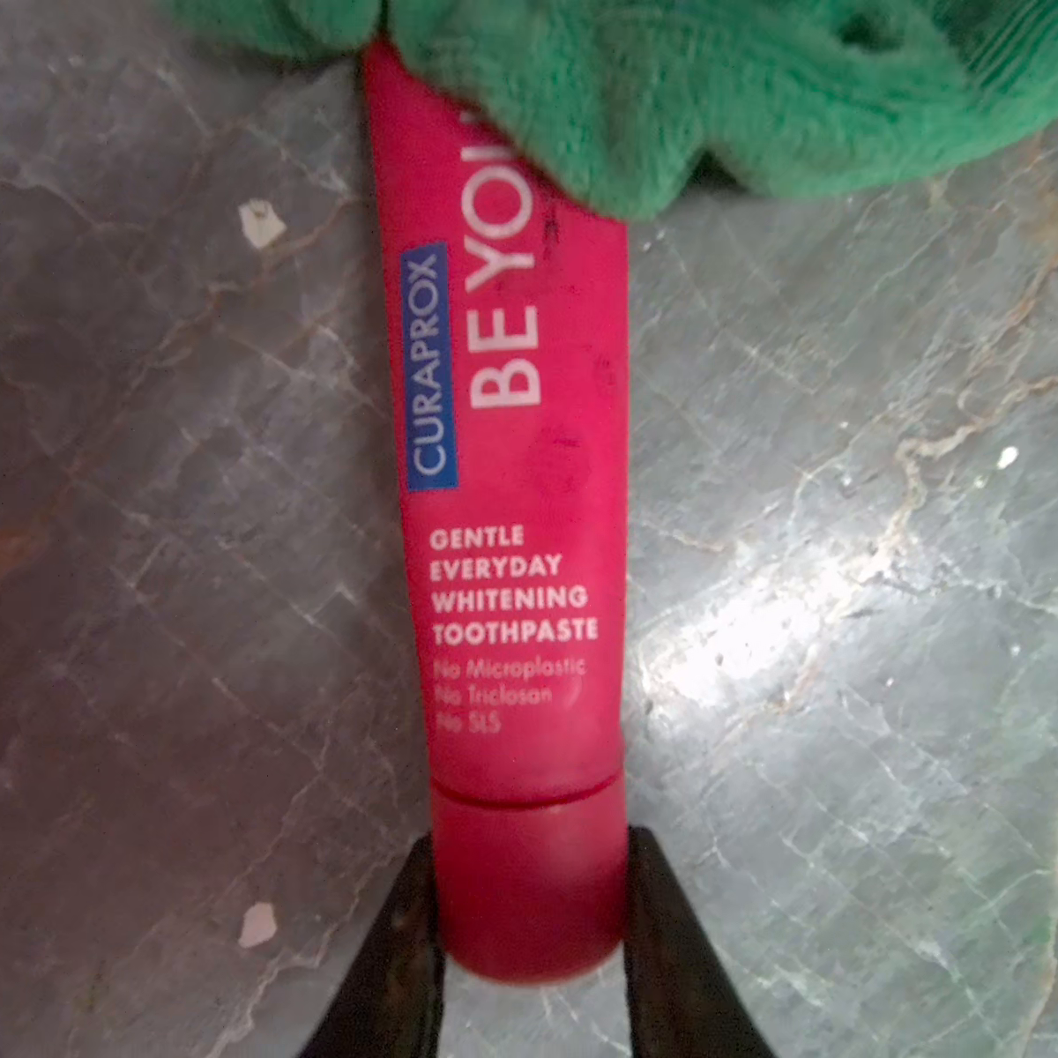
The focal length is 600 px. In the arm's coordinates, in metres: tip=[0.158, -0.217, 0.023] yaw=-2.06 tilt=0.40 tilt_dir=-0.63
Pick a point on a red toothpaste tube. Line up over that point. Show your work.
Red toothpaste tube: pixel (517, 548)
Spot straight below the gripper: (534, 860)
Gap right in the picture ≈ -0.003 m
Gap up in the picture ≈ 0.048 m
Picture right, in the arm's axes = (cos(yaw), sin(yaw)) = (cos(-2.06), sin(-2.06)) = (-0.470, -0.883)
Picture up, in the arm's axes = (-sin(yaw), cos(yaw)) = (0.883, -0.470)
Move = gap right * picture right + gap up * picture up = -0.003 * (-0.470, -0.883) + 0.048 * (0.883, -0.470) = (0.044, -0.020) m
Goal = tip + move = (0.158, -0.217) + (0.044, -0.020) = (0.202, -0.237) m
Distance to move = sqrt(0.044^2 + (-0.020)^2) = 0.048 m
Lined up before moving (within 0.02 m)? 0.048 >= 0.02, so no
